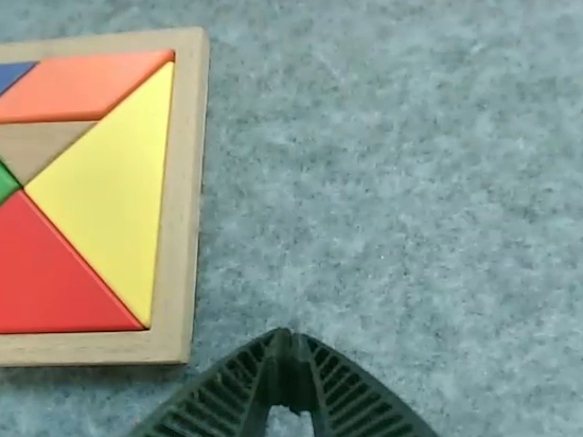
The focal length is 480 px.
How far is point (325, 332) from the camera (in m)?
0.149
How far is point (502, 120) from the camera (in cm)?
16.2
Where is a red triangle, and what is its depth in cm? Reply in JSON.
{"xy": [32, 284], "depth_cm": 15.2}
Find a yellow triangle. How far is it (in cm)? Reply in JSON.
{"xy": [99, 191], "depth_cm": 15.9}
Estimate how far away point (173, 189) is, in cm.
15.9
